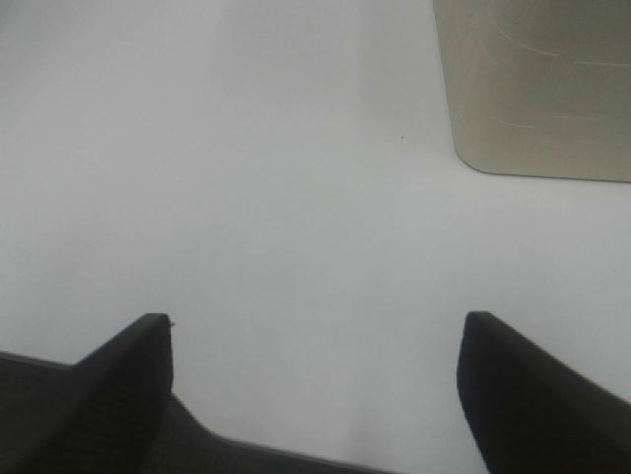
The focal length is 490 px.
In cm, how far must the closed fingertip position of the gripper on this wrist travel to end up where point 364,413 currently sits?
20.9

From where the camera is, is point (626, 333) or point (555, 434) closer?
point (555, 434)

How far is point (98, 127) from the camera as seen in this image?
0.431 metres

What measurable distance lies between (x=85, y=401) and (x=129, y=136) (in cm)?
38.2

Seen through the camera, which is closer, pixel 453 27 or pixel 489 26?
pixel 489 26

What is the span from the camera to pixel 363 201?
1.291 feet

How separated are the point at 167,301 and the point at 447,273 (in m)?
0.201

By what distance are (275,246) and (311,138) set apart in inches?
4.33

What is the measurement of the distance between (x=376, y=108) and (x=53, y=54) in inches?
12.35

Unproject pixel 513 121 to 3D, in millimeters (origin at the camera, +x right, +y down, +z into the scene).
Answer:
(141, -70, 355)

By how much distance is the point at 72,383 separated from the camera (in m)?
0.084

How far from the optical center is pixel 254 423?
30.4cm

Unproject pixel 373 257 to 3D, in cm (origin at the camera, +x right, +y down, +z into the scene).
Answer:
(4.3, 2.8, 36.7)

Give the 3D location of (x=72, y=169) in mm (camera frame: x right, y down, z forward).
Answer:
(-199, -41, 406)

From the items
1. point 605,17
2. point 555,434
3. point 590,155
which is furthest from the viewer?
point 590,155

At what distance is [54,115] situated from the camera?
0.438m

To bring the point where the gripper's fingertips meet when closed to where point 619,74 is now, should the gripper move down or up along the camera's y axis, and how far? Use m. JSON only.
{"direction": "up", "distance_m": 0.122}

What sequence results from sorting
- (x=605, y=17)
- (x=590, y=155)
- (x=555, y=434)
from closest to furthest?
(x=555, y=434) < (x=605, y=17) < (x=590, y=155)

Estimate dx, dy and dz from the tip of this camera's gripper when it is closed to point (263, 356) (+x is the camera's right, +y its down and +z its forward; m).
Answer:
(-0.034, 0.059, 0.205)

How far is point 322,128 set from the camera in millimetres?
434

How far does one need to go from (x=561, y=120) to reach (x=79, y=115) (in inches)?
15.43

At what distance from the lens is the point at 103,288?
351 mm

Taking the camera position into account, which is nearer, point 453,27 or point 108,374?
point 108,374

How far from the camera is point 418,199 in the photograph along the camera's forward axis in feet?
1.296

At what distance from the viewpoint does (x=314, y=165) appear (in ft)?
1.352

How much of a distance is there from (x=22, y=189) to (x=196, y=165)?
0.448ft

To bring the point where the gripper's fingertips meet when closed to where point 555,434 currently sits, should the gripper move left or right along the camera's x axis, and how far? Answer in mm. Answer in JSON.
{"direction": "right", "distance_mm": 38}
